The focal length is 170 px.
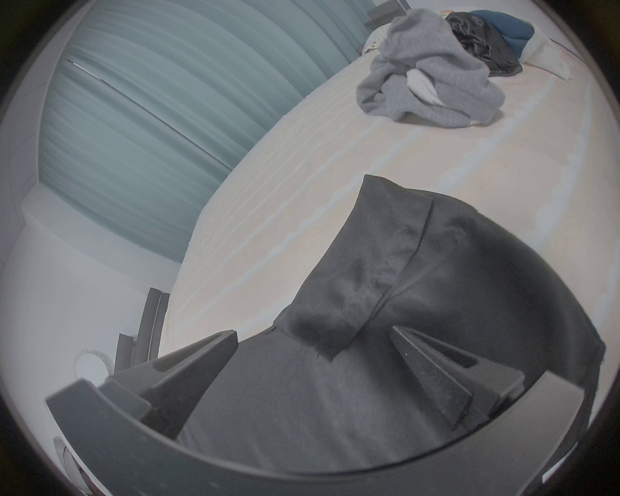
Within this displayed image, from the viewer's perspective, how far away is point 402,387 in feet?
0.235

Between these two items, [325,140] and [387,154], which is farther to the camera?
[325,140]

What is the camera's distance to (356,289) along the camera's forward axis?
0.381 ft

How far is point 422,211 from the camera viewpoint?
10.9 cm

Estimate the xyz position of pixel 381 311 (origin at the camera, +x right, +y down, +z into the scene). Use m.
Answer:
(0.047, 0.042, 0.101)

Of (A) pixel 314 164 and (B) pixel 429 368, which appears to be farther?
(A) pixel 314 164

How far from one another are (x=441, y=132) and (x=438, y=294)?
172mm

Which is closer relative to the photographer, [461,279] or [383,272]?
[461,279]

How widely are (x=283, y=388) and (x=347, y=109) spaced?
46.3 centimetres

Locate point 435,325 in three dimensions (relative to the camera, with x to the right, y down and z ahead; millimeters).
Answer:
(72, 44, 77)

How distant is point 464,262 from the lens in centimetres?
7.9

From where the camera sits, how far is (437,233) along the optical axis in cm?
9.6

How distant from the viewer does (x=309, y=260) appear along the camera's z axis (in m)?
0.175

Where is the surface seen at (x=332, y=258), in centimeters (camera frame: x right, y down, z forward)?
(1.9, 0.8, 13.9)

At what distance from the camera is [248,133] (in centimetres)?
104.0

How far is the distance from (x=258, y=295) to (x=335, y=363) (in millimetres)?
134

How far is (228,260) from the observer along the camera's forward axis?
0.325 m

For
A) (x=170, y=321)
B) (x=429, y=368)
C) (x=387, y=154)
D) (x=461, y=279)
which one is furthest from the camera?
(x=170, y=321)

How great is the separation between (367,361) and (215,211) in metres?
0.806

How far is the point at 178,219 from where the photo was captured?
150.4 centimetres

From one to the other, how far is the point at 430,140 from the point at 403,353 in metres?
0.197

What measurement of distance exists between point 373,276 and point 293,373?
10.4cm

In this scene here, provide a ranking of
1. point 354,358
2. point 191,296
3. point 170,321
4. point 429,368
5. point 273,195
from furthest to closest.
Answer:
1. point 170,321
2. point 191,296
3. point 273,195
4. point 354,358
5. point 429,368
